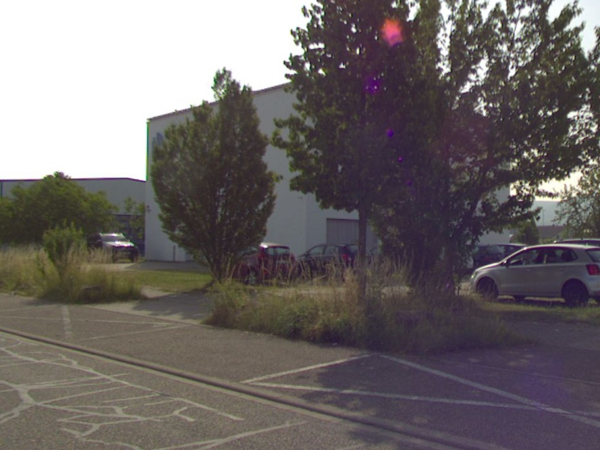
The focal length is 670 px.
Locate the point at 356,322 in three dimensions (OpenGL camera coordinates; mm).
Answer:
(862, -1428, -10202)

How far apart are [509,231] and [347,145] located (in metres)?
7.04

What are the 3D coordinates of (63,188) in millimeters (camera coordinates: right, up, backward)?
(-16739, 2597, -52938)

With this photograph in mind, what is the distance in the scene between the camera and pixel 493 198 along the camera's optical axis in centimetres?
1448

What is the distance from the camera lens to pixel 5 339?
13066 millimetres

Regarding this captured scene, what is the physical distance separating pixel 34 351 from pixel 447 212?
7.77 meters

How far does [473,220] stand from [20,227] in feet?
130

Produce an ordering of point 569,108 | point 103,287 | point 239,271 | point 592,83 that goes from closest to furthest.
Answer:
1. point 592,83
2. point 569,108
3. point 103,287
4. point 239,271

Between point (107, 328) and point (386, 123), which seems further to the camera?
point (107, 328)

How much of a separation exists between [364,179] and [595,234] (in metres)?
55.8

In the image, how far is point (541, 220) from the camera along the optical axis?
1403 cm

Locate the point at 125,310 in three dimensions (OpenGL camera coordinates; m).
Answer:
(-4.09, -2.01, -17.31)

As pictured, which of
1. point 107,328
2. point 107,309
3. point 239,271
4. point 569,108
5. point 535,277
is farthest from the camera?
point 239,271

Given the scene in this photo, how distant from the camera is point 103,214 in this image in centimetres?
5024

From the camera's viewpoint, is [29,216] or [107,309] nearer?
[107,309]

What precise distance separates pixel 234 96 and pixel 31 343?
11259 mm

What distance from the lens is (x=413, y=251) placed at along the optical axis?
1492 centimetres

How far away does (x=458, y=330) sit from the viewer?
963 cm

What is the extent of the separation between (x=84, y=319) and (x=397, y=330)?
8.48 m

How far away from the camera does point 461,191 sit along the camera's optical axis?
1384 centimetres

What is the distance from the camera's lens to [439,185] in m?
12.6

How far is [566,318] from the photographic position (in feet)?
39.7

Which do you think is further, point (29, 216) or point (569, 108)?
point (29, 216)
